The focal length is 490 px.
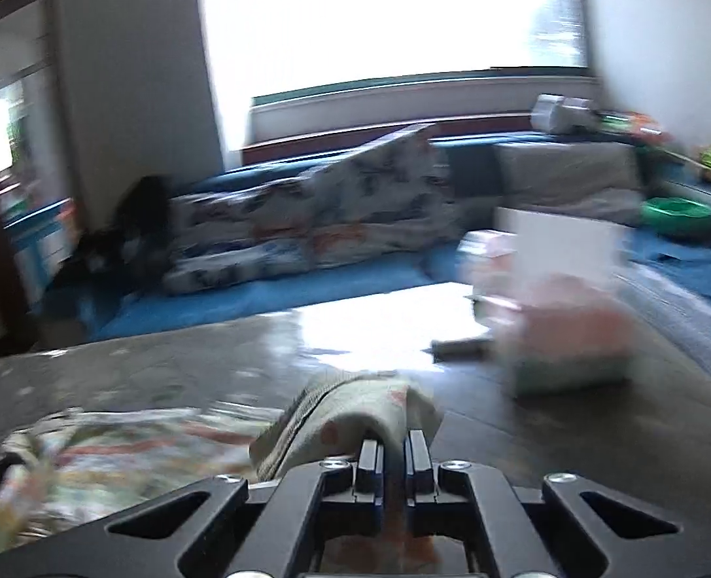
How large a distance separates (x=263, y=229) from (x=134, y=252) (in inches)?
21.42

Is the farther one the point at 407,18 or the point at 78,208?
the point at 407,18

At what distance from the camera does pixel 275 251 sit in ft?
6.052

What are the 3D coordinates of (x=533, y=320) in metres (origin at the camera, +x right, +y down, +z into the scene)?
(0.147, 0.025, 0.383)

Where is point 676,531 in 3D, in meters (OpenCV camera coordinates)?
(0.052, 0.039, 0.059)

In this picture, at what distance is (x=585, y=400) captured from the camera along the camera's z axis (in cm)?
36.9

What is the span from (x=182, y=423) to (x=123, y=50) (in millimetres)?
2124

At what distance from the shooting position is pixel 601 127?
6.600 feet

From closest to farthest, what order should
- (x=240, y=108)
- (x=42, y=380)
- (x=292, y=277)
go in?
(x=42, y=380)
(x=292, y=277)
(x=240, y=108)

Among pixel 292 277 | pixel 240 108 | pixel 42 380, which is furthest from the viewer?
pixel 240 108

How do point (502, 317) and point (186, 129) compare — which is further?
point (186, 129)

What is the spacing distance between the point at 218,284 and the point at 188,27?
118.8 cm

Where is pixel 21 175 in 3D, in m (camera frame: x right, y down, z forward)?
(-2.897, -1.035, 3.401)

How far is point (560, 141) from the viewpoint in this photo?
192.6cm

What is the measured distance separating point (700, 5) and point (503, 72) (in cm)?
130.4

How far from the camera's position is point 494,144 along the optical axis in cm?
196.5

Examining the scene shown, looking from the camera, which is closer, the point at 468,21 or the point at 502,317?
the point at 502,317

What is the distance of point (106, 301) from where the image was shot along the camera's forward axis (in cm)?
154.9

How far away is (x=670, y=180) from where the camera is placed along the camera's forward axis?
1791 mm

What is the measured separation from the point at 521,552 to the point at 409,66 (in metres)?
2.966

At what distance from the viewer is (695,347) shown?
0.941 meters

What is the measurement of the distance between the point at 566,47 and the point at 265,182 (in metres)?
2.087

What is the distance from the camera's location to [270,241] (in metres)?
1.906
